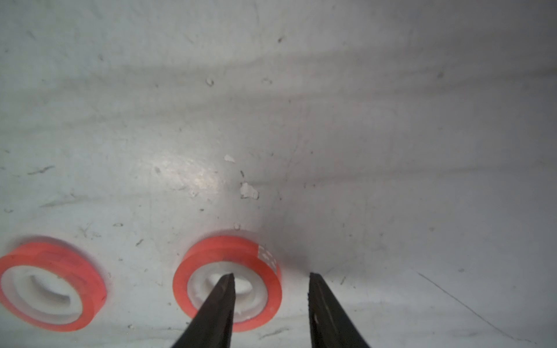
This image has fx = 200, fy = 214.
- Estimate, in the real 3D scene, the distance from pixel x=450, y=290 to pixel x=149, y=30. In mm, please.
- Roughly 175 millimetres in a straight line.
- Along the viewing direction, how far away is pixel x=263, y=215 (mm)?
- Estimated at 89 millimetres.
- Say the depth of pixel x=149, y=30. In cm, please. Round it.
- About 7 centimetres from the camera.
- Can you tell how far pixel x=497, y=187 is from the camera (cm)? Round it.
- Around 8 centimetres.
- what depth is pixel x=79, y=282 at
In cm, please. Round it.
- It's roughly 10 centimetres from the lens.
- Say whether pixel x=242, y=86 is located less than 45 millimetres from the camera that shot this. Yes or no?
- no
